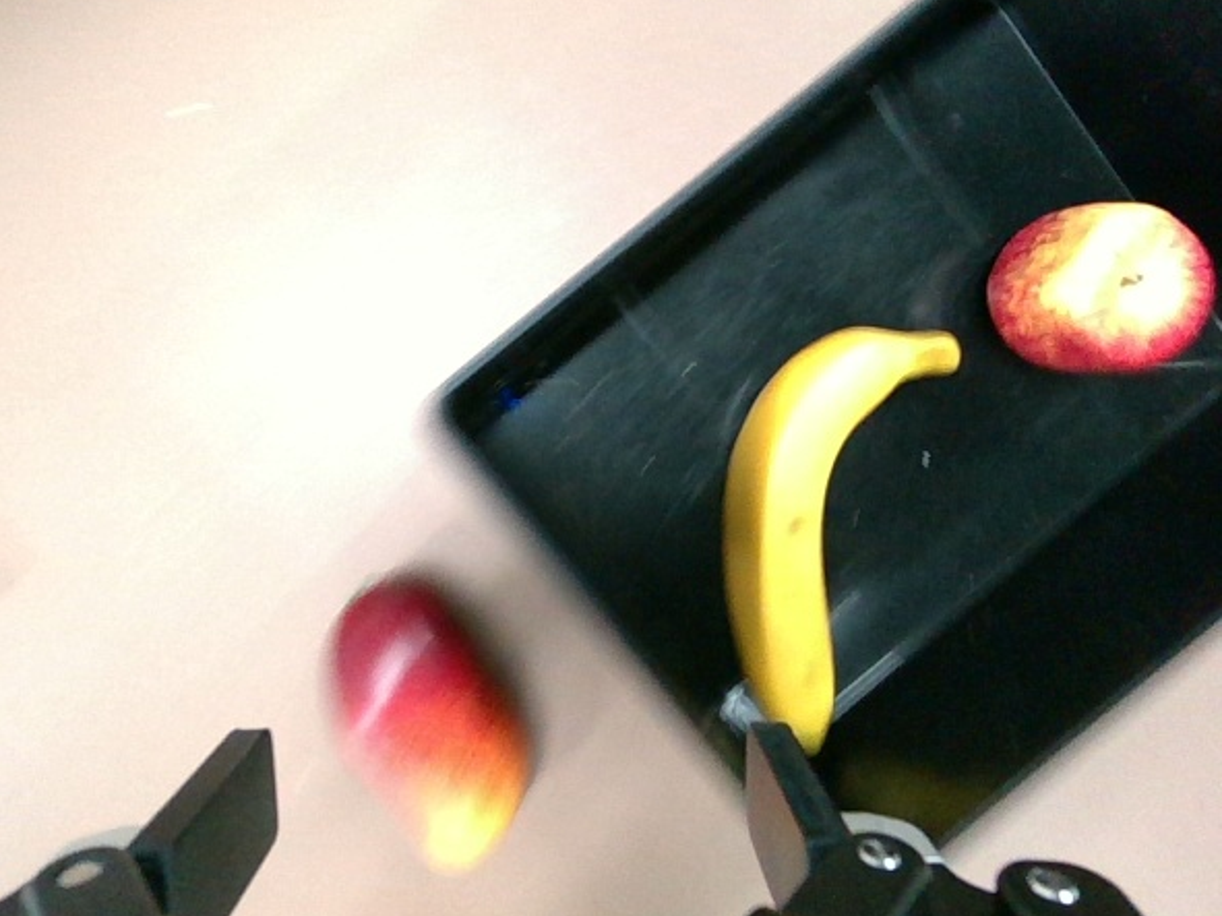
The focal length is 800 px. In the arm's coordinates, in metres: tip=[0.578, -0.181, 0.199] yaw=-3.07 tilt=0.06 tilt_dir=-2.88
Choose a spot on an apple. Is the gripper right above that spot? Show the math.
Apple: at (1101, 288)
Spot straight below the gripper: (520, 545)
Error right in the picture ~ 0.228 m
Error up in the picture ~ 0.106 m
Picture right, in the arm's axes = (cos(yaw), sin(yaw)) = (cos(-3.07), sin(-3.07)) = (-0.997, -0.072)
Picture up, in the arm's axes = (-sin(yaw), cos(yaw)) = (0.072, -0.997)
Move = error right * picture right + error up * picture up = 0.228 * (-0.997, -0.072) + 0.106 * (0.072, -0.997) = (-0.220, -0.122) m
Goal = tip + move = (0.578, -0.181) + (-0.220, -0.122) = (0.358, -0.303) m
Length of the move = sqrt((-0.220)**2 + (-0.122)**2) = 0.252 m
Lined up (within 0.02 m)? 0.252 >= 0.02, so no
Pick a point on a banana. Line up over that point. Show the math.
Banana: at (838, 379)
Spot straight below the gripper: (520, 545)
Error right in the picture ~ 0.127 m
Error up in the picture ~ 0.072 m
Picture right, in the arm's axes = (cos(yaw), sin(yaw)) = (cos(-3.07), sin(-3.07)) = (-0.997, -0.072)
Picture up, in the arm's axes = (-sin(yaw), cos(yaw)) = (0.072, -0.997)
Move = error right * picture right + error up * picture up = 0.127 * (-0.997, -0.072) + 0.072 * (0.072, -0.997) = (-0.121, -0.081) m
Goal = tip + move = (0.578, -0.181) + (-0.121, -0.081) = (0.457, -0.262) m
Length of the move = sqrt((-0.121)**2 + (-0.081)**2) = 0.146 m
Already lined up (within 0.02 m)? 0.146 >= 0.02, so no
